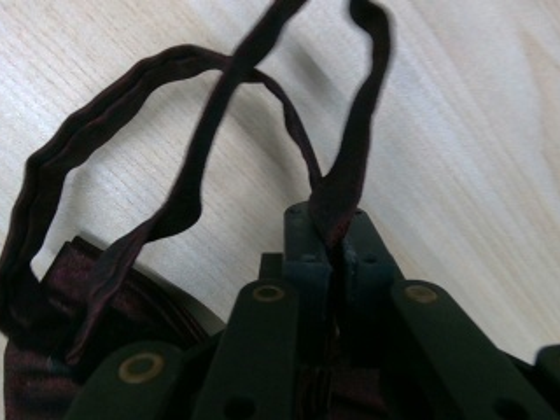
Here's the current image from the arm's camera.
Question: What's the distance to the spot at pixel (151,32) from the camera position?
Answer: 10.4cm.

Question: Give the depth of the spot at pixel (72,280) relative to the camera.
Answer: 8.8cm.

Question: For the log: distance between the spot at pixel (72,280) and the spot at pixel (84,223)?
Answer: 2.7cm.

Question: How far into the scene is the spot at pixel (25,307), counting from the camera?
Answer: 8.5cm.

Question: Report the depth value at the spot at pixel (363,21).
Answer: 10.7cm.

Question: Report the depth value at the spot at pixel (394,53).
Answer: 11.0cm.

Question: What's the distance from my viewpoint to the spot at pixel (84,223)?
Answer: 11.0cm.

